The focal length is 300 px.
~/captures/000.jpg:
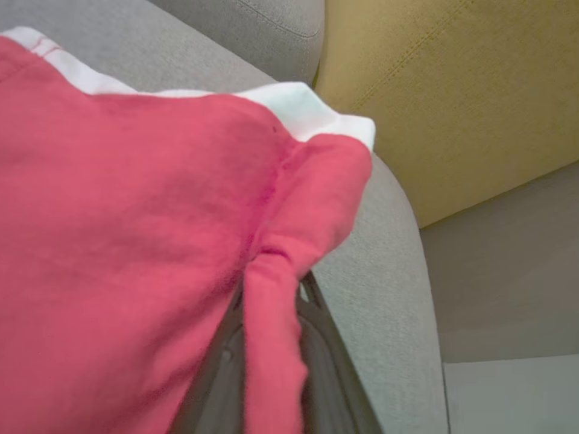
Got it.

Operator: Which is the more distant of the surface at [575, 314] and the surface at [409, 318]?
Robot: the surface at [575, 314]
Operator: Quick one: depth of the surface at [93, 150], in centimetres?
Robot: around 12.9 cm
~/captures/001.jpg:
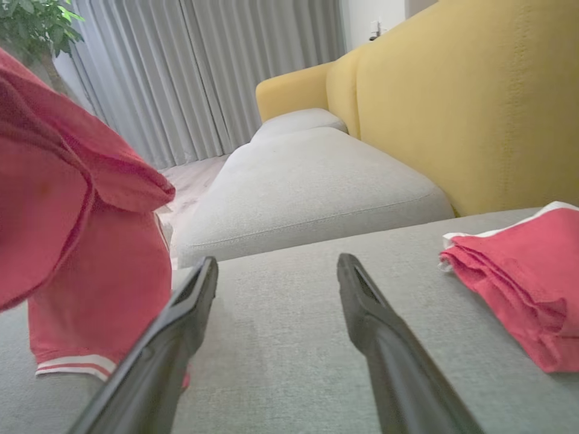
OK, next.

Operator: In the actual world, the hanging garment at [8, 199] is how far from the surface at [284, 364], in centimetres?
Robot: around 19.4 cm
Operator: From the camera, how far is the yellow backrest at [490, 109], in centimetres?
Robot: around 47.4 cm
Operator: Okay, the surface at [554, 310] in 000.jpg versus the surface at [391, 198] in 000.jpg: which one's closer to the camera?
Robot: the surface at [391, 198] in 000.jpg
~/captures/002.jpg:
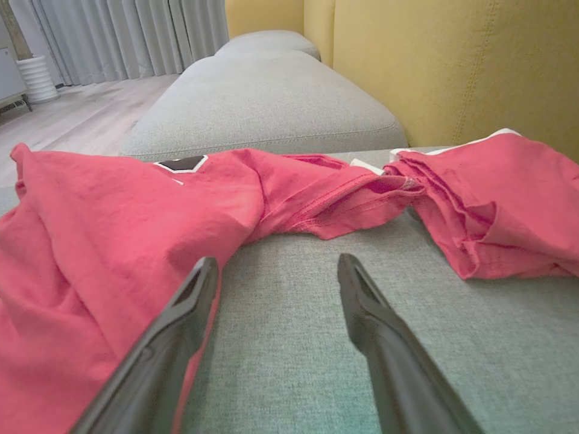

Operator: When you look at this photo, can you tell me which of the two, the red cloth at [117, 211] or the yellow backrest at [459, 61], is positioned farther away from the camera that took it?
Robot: the yellow backrest
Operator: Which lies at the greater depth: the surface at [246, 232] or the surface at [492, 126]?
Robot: the surface at [492, 126]
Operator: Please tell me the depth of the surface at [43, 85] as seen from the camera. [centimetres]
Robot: around 252.4 cm
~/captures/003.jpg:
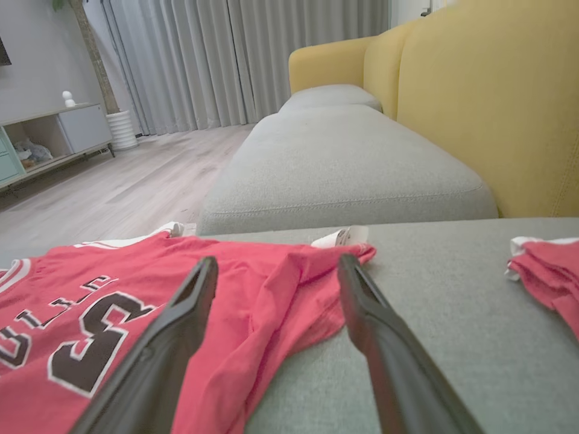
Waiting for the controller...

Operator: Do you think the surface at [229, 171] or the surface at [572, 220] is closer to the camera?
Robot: the surface at [572, 220]
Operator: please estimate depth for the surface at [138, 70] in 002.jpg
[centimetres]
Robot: around 317.5 cm
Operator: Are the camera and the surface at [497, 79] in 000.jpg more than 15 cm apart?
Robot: yes
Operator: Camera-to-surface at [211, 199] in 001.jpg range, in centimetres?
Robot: around 74.4 cm
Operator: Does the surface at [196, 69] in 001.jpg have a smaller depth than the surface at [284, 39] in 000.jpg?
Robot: no
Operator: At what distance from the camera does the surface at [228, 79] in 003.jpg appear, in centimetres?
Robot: around 335.0 cm
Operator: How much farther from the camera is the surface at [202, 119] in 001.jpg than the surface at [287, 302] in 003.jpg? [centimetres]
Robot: 323.8 cm
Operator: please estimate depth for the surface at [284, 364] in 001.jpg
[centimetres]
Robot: around 20.7 cm
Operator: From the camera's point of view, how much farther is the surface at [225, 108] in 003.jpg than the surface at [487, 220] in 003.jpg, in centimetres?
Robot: around 310.8 cm
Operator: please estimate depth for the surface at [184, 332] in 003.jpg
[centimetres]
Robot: around 7.3 cm
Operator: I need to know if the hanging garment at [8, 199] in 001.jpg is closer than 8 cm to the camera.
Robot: no
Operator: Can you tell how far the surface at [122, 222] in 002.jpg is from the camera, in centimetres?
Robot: around 14.0 cm
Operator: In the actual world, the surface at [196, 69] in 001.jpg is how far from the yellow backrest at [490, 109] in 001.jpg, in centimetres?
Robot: around 339.4 cm
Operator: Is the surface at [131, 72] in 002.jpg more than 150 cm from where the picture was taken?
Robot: yes
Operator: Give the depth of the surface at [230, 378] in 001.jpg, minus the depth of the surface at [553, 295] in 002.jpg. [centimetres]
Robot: 3.7 cm
